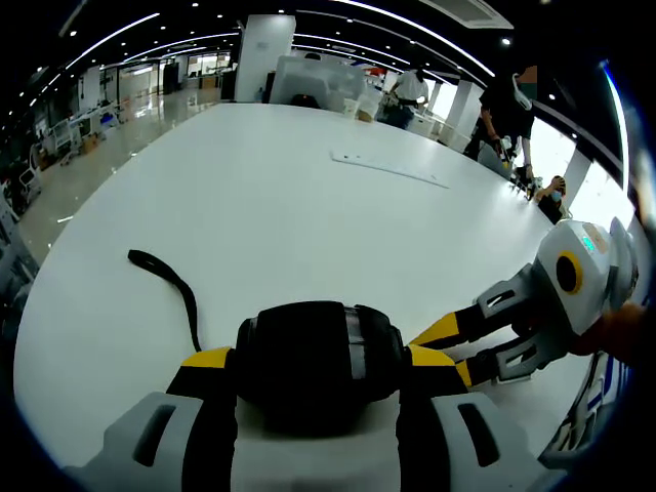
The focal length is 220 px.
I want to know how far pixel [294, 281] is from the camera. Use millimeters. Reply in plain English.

Pixel [294, 281] is at a depth of 194mm.

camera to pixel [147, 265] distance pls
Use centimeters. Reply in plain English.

In camera coordinates, pixel [147, 265] has a depth of 16cm.

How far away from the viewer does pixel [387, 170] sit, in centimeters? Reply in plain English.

Pixel [387, 170] appears at a camera distance of 43cm.

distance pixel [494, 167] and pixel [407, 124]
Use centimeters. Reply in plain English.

The actual distance between pixel [494, 167] and pixel [407, 124] is close to 180cm.

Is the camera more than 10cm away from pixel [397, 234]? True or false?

True.

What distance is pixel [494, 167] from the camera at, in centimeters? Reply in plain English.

From the viewpoint of this photo, pixel [494, 167] is 103cm away.

